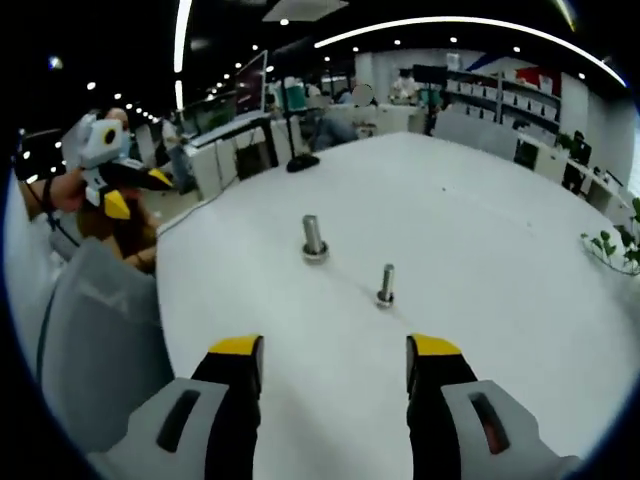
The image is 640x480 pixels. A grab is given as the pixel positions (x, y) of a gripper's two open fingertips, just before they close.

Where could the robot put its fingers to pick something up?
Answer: [[300, 235], [327, 239]]

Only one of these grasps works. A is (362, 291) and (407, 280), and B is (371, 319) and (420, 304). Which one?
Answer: A

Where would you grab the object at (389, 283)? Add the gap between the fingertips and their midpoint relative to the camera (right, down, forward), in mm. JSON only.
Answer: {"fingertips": [[361, 284], [411, 288]], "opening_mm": 54, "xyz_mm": [62, 43, 210]}

